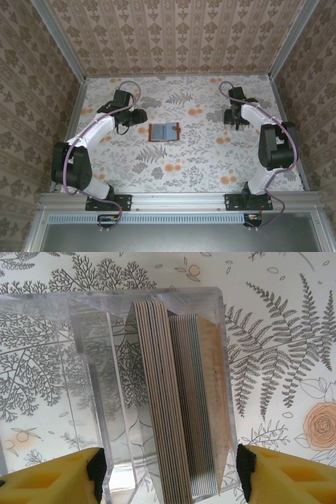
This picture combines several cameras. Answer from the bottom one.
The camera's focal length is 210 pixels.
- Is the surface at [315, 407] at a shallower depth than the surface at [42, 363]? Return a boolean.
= False
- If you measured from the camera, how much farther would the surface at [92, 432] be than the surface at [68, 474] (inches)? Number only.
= 2.9
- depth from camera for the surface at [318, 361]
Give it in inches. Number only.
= 6.3
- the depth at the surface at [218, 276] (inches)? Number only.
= 5.6
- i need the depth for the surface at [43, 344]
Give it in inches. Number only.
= 5.1
